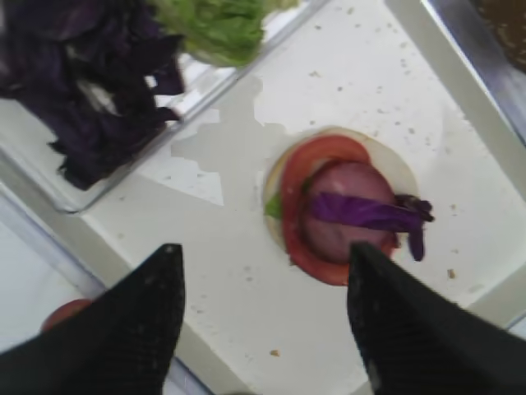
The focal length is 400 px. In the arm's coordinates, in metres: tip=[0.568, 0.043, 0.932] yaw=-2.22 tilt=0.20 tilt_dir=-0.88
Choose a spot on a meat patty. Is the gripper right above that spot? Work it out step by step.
Meat patty: at (331, 234)
Going straight down, the gripper lands at: (253, 183)
Error right in the image ~ 0.043 m
Error up in the image ~ -0.024 m
Image right, in the arm's axes = (cos(yaw), sin(yaw)) = (cos(-2.22), sin(-2.22)) = (-0.605, -0.797)
Image up, in the arm's axes = (-sin(yaw), cos(yaw)) = (0.797, -0.605)
Move = error right * image right + error up * image up = 0.043 * (-0.605, -0.797) + (-0.024) * (0.797, -0.605) = (-0.045, -0.020) m
Target = tip + move = (0.568, 0.043) + (-0.045, -0.020) = (0.523, 0.023) m
Length of the move = sqrt((-0.045)**2 + (-0.020)**2) = 0.049 m
Lined up (within 0.02 m)? 0.049 >= 0.02, so no
